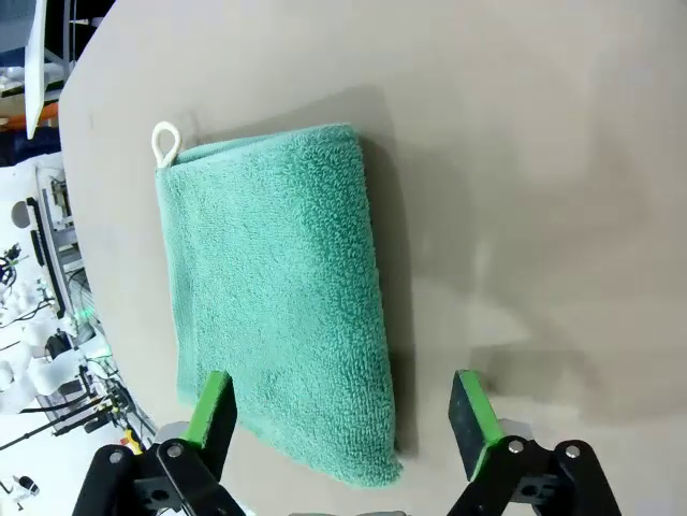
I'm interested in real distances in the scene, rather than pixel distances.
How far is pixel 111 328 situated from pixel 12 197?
10.567ft

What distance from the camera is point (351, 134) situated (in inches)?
5.26

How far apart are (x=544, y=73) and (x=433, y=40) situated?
40 mm

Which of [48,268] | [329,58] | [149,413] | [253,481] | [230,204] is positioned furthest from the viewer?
[48,268]

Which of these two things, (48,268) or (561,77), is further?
(48,268)

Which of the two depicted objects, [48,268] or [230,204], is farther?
[48,268]

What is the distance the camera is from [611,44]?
0.079 m

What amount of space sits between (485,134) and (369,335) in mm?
87

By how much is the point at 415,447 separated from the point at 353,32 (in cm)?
19.2

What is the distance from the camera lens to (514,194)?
0.379ft

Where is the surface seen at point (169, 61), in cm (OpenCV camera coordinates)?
(-12.4, -14.4, 22.8)

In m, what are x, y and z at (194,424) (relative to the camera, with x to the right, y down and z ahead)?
(-0.044, 0.046, 0.101)

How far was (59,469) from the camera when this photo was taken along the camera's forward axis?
2.430m

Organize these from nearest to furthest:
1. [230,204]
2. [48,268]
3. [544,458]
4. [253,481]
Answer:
[544,458] < [230,204] < [253,481] < [48,268]

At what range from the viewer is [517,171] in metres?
0.113

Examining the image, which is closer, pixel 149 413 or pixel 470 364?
pixel 470 364

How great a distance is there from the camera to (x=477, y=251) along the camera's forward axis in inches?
5.15

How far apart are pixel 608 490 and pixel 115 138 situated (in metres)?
0.439

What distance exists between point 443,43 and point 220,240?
144 millimetres

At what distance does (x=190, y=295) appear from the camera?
0.241 meters

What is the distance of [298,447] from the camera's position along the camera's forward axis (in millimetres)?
198

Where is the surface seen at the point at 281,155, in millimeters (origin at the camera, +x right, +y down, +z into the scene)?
(-24, -42, 143)

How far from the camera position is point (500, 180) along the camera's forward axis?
0.117m
